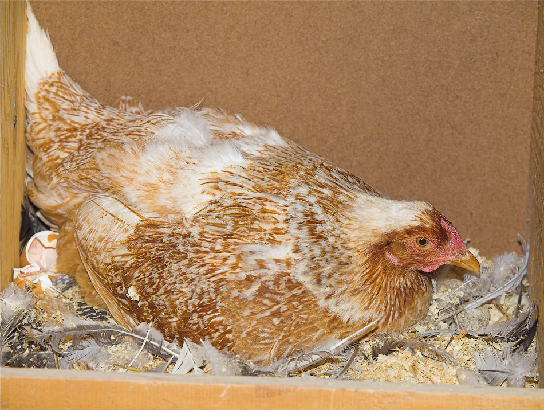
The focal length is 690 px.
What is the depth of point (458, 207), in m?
0.62
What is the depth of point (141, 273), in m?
0.48
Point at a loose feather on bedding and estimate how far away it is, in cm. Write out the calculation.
Location: (501, 330)
Opposite edges: (418, 335), (535, 326)
Apparent size = √((535 - 418)² + (335 - 326)²) = 117 px
True size ≈ 8.8 cm
Distance = focal length · true size / apparent size = 690 · 8.8 / 117 = 51.9 cm
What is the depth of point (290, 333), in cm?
46.9
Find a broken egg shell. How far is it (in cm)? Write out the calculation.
Location: (41, 250)
Opposite edges: (25, 265), (52, 231)
Apparent size = √((52 - 25)² + (265 - 231)²) = 43 px
True size ≈ 3.7 cm
Distance = focal length · true size / apparent size = 690 · 3.7 / 43 = 59.4 cm
